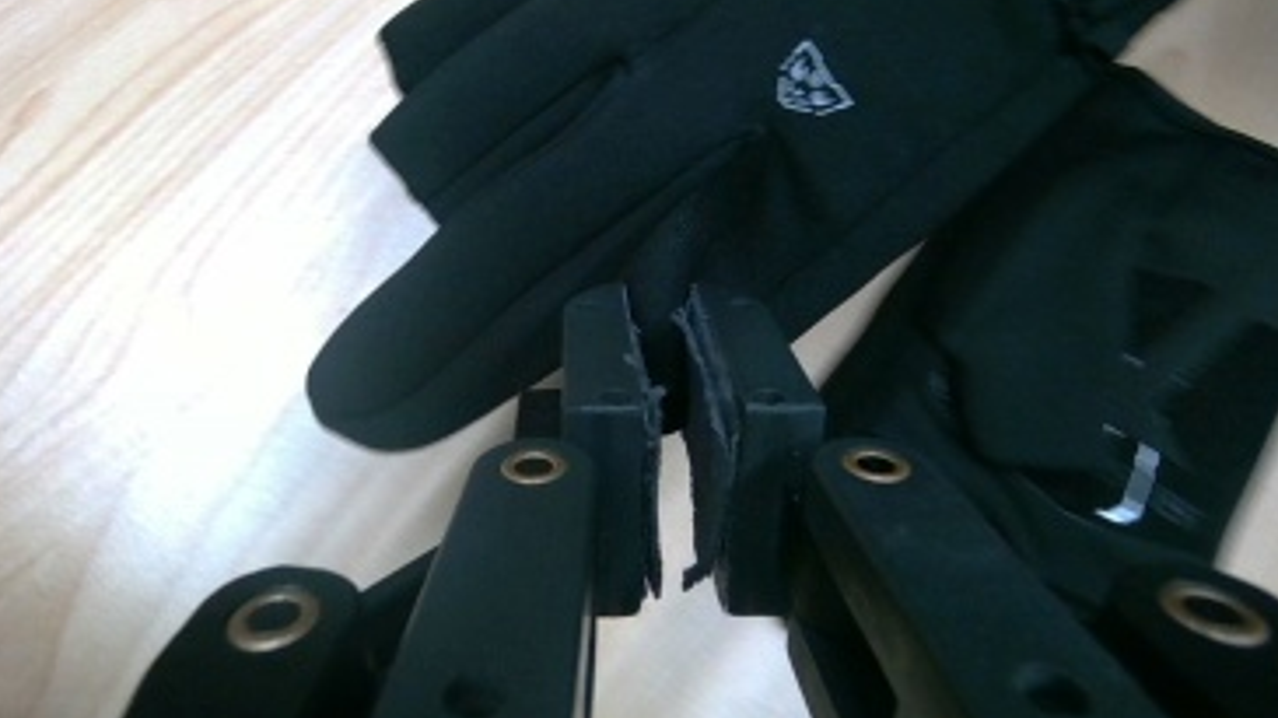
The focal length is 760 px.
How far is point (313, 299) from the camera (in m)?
0.189
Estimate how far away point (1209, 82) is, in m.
0.239
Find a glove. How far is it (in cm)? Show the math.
Pixel: (1083, 355)
Edge pixels: (958, 220), (1267, 439)
Size in the image = sqrt((1267 - 958)**2 + (439 - 220)**2) = 379 px
Physical size ~ 9.1 cm
Depth = focal length * physical size / size in the image = 760 * 9.1 / 379 = 18.2 cm
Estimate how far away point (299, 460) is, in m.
0.176
